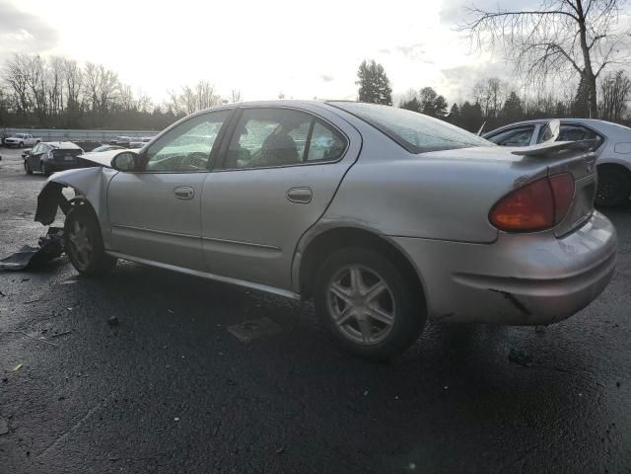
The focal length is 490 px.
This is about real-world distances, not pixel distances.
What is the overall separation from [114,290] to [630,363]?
4023 mm

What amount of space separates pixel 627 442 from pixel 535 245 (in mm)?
936

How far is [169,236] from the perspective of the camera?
3.88 meters

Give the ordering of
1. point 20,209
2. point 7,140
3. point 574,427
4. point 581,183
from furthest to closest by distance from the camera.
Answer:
1. point 7,140
2. point 20,209
3. point 581,183
4. point 574,427

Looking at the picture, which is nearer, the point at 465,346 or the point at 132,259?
the point at 465,346

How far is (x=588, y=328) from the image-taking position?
345 cm

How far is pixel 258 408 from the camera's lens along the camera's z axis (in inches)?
98.4

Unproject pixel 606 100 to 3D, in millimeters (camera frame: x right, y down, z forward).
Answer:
(36577, -17143, 61625)

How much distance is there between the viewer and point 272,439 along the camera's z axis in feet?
7.32

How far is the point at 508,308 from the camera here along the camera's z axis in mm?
2422

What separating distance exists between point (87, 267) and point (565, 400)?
4.20 metres

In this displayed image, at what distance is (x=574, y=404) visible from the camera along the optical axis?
2.48m

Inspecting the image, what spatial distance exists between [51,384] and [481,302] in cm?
239

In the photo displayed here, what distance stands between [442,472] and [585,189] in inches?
70.9

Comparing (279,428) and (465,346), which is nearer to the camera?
(279,428)

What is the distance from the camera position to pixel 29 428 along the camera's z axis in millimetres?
2352

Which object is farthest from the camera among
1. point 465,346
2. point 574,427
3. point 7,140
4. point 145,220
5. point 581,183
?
point 7,140

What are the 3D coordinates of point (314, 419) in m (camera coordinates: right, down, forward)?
(-0.01, 0.89, 2.40)

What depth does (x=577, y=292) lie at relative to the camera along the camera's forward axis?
7.93ft

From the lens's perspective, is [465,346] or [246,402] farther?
[465,346]

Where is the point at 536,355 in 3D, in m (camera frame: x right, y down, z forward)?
(1.38, 0.74, 3.06)

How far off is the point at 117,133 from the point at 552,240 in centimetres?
7931

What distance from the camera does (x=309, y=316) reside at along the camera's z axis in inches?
151
